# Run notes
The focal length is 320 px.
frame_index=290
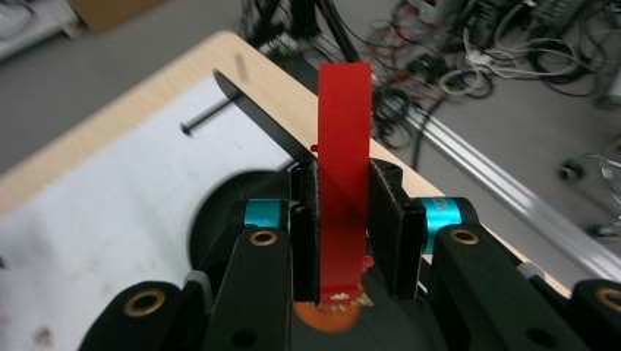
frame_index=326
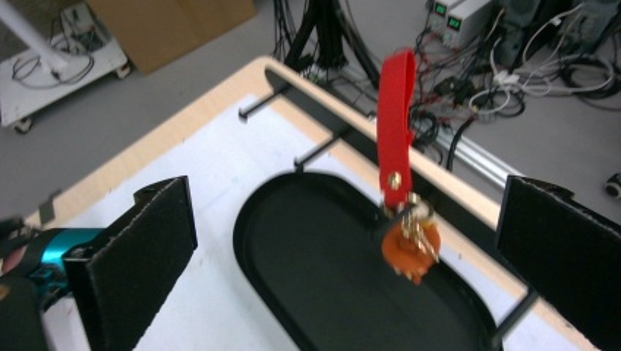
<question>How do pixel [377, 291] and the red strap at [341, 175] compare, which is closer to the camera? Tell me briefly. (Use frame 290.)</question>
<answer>The red strap at [341, 175].</answer>
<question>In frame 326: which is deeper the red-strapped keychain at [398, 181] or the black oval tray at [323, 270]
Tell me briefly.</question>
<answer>The black oval tray is farther.</answer>
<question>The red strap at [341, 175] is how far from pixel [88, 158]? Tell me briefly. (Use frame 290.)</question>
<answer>Around 17.9 inches, point to point.</answer>
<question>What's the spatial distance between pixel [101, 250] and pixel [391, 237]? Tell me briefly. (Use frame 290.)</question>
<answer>roughly 15.5 inches</answer>
